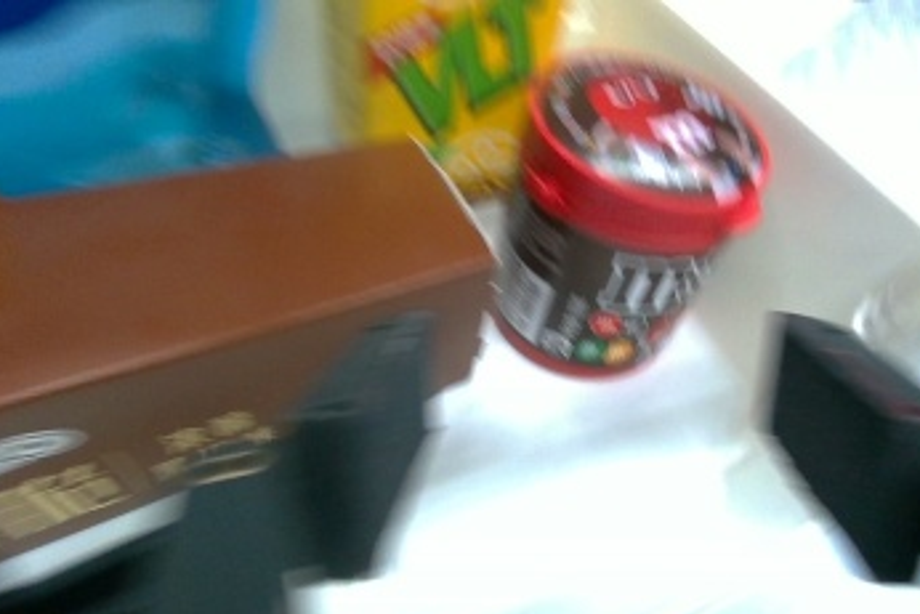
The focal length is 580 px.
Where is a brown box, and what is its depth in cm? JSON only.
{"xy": [182, 291], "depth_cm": 10.9}
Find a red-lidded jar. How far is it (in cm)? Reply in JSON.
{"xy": [644, 152], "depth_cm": 13.7}
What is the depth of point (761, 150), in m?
0.15
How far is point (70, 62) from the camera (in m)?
0.11
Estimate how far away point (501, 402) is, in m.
0.17
